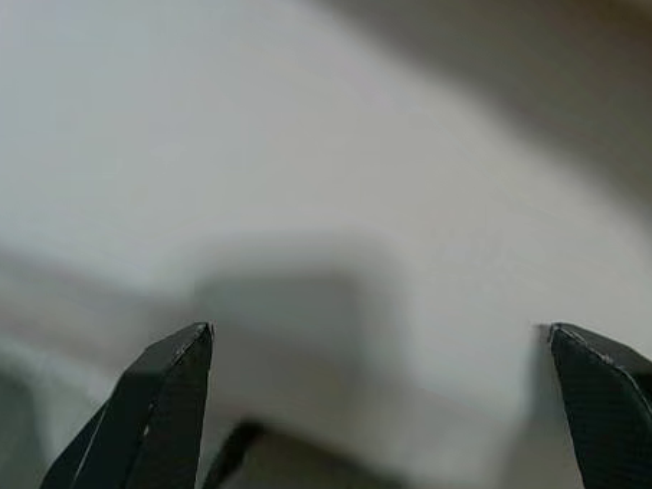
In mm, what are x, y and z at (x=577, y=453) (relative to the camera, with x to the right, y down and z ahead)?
(42, 35, 96)

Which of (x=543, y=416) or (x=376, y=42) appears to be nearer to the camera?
(x=543, y=416)

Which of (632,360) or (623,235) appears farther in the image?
(623,235)

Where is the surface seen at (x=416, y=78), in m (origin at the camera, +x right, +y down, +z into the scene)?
(0.022, -0.040, 0.141)

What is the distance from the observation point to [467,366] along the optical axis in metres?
0.110

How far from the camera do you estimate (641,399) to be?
0.079 m

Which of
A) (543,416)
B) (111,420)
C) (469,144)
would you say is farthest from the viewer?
(469,144)

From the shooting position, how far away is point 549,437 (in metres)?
0.107

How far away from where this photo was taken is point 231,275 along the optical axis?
127 millimetres

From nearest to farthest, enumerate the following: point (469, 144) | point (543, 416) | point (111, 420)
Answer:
point (111, 420), point (543, 416), point (469, 144)

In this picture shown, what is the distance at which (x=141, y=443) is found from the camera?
7.3 centimetres

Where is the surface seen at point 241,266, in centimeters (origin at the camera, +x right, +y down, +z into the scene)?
(-1.9, 0.5, 12.8)

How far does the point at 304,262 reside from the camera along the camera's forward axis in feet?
0.408

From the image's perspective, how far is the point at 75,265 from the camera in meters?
0.138

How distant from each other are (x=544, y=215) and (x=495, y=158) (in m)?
0.017

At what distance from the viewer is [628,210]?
0.112m

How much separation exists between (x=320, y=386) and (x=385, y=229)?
3.6 cm

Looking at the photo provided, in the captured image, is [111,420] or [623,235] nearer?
[111,420]

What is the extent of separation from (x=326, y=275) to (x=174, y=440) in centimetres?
4.7

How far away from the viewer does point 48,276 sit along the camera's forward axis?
144 mm

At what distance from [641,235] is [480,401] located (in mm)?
44

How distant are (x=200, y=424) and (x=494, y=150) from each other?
8.3cm
